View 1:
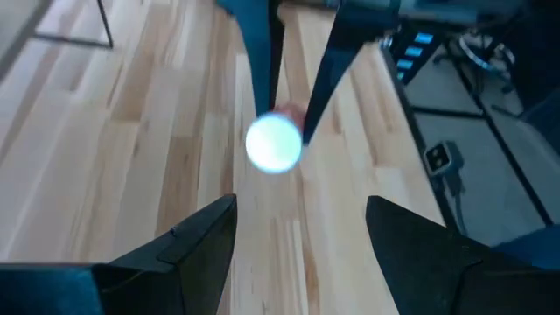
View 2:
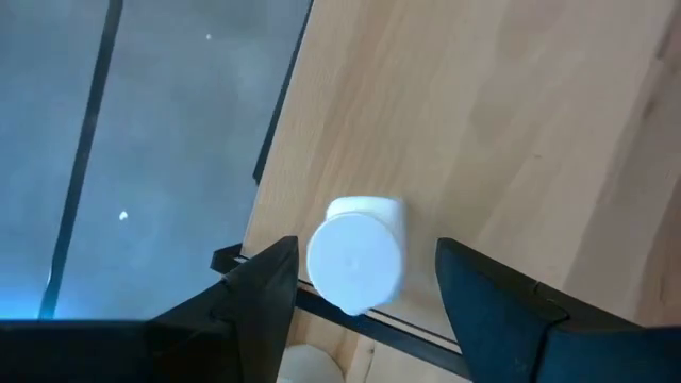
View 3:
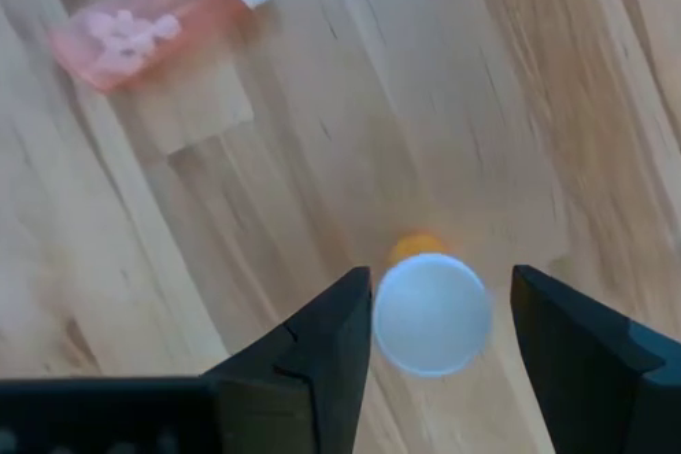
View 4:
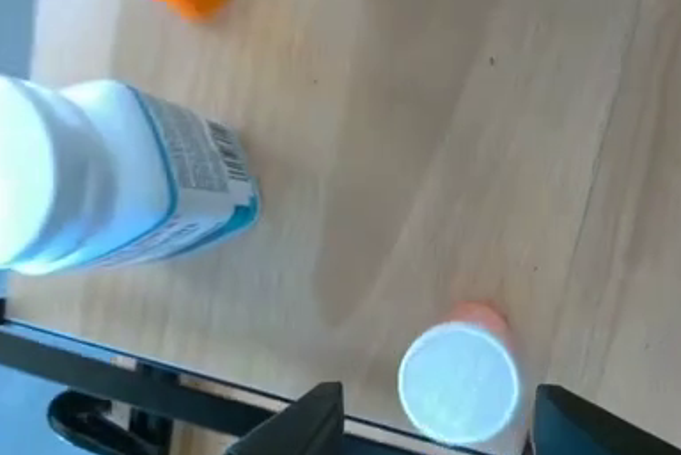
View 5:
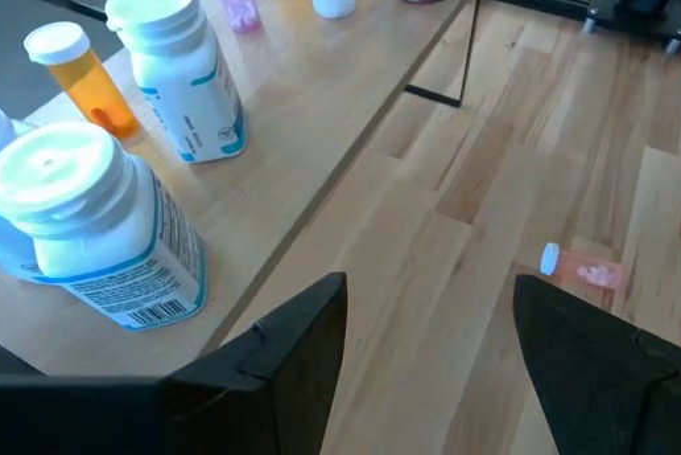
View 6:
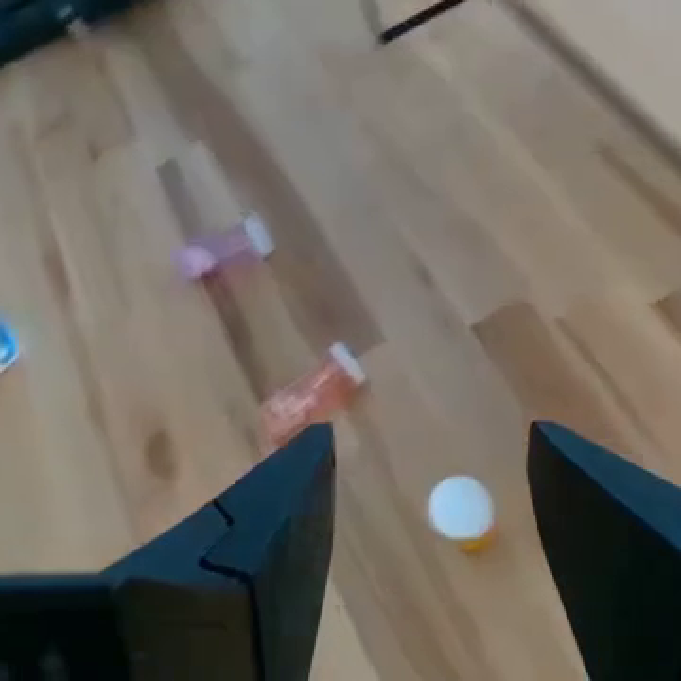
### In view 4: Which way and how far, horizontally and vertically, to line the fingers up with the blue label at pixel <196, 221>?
64 mm left / 26 mm up

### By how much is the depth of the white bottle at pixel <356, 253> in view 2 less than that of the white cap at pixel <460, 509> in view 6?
121 mm

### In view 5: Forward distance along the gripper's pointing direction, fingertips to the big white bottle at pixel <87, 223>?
34 mm

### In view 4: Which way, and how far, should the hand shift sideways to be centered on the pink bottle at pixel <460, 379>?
5 mm right

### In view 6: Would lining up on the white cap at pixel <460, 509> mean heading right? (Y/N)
Y

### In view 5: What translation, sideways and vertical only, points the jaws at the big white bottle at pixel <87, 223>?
114 mm left / 6 mm up

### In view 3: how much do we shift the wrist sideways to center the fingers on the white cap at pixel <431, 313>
5 mm left

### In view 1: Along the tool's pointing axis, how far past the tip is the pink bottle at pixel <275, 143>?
32 mm

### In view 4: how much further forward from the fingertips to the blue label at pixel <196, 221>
54 mm

